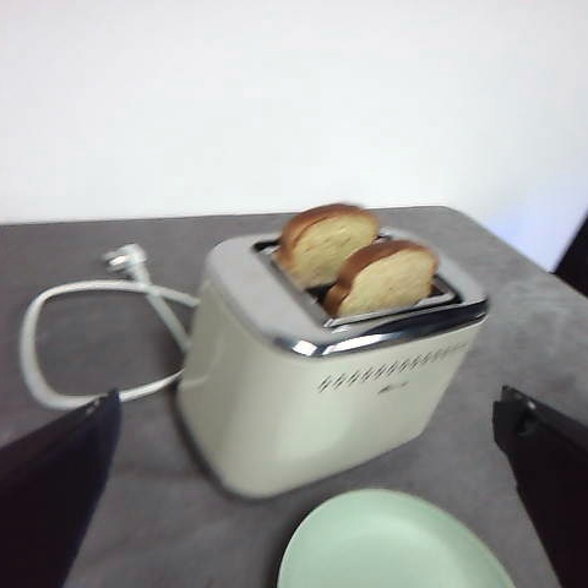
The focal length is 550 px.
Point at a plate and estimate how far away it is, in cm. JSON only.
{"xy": [393, 544], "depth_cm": 47.0}
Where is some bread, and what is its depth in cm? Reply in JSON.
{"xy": [387, 276], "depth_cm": 43.8}
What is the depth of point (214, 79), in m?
0.760
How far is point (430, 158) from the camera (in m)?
1.106
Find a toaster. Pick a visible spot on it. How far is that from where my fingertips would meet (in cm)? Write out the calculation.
Where the fingertips would meet: at (310, 406), depth ~ 13.3 cm
Toaster: at (314, 381), depth ~ 40.0 cm
Ahead = object depth - fingertip depth = 40.0 - 13.3 = 26.7 cm
Right of the fingertips ~ 0.3 cm
Down from the fingertips ~ 3.6 cm
Distance = sqrt(ahead**2 + right**2 + down**2) = sqrt(26.7**2 + 0.3**2 + 3.6**2) = 26.9 cm
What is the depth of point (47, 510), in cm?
9.9
